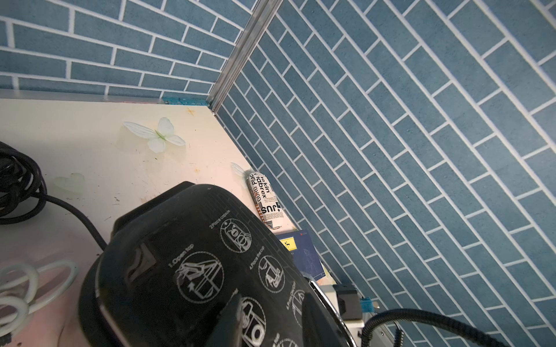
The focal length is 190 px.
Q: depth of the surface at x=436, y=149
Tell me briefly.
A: About 42 cm.
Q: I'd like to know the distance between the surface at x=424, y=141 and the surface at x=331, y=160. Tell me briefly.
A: The distance is about 20 cm.
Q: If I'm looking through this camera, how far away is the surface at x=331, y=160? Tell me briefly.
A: I'd say 53 cm.
